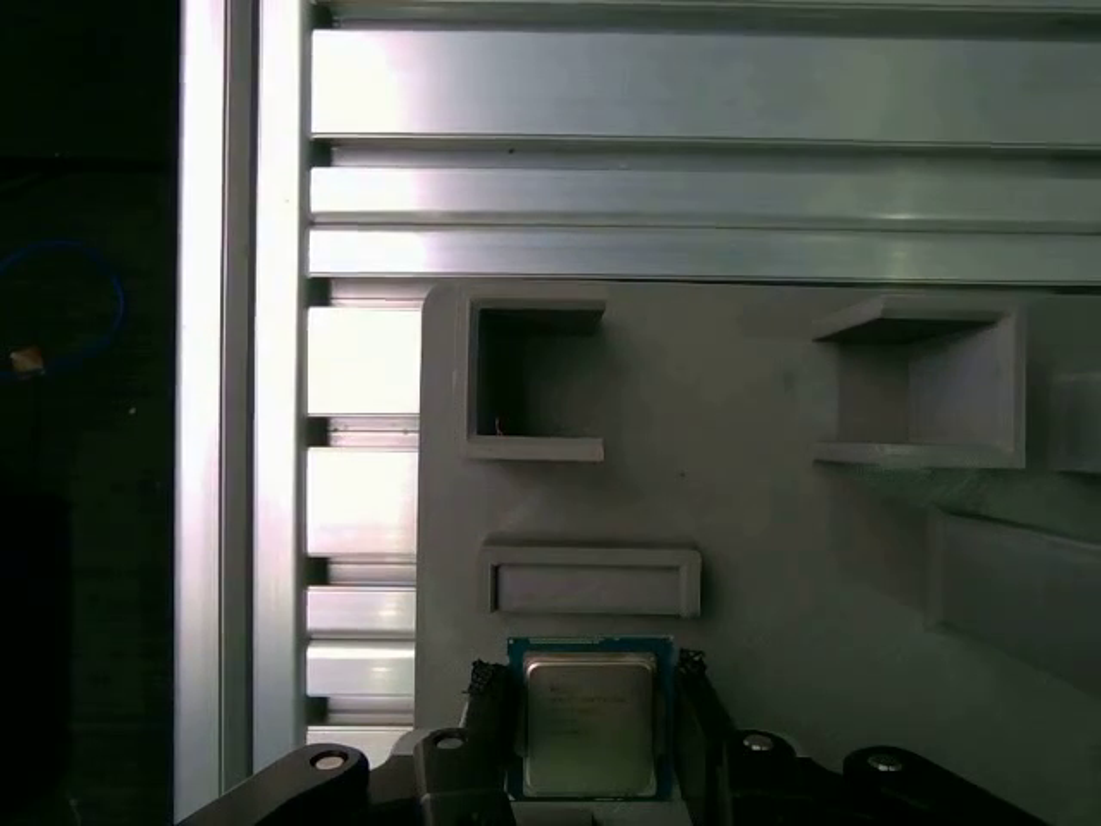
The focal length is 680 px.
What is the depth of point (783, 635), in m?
0.188
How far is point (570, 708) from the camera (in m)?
0.143
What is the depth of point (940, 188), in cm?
19.6
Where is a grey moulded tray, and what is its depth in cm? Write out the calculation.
Position in the image: (931, 365)
Edges: (836, 381), (1024, 381)
Apparent size = 1024 - 836 = 188 px
Real size ~ 4.7 cm
Depth = focal length * real size / apparent size = 680 * 4.7 / 188 = 17.0 cm
